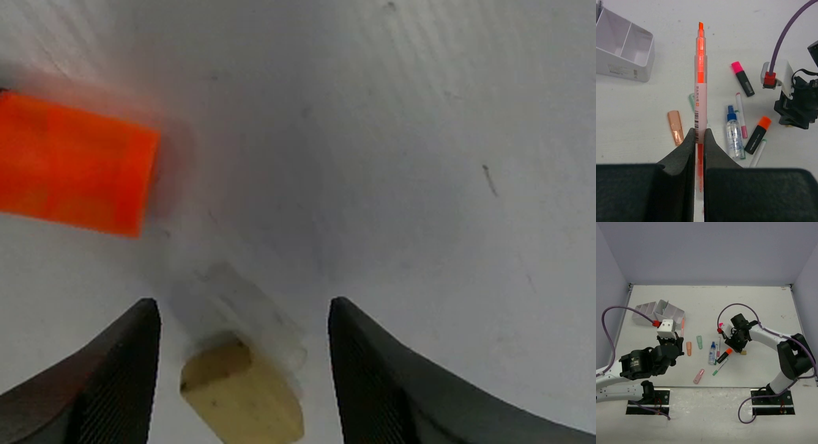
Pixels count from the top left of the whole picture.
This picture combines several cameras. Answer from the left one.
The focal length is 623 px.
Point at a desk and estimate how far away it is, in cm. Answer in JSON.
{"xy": [489, 67], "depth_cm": 12.9}
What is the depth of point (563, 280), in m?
0.160
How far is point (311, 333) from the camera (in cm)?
16.8
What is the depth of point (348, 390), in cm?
11.5
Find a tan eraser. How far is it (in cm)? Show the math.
Location: (242, 394)
Endpoints: (210, 426), (277, 367)
Size in the image = √((277 - 210)² + (426 - 367)²) = 89 px
True size ≈ 2.4 cm
Distance = focal length × true size / size in the image = 623 × 2.4 / 89 = 16.8 cm
